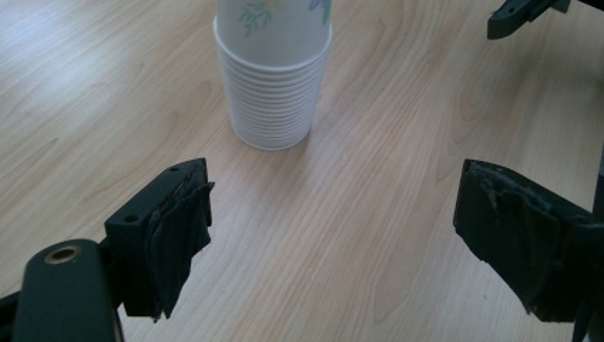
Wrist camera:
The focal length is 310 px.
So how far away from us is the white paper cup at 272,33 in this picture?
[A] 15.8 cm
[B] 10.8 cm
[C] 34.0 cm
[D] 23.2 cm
[A] 15.8 cm
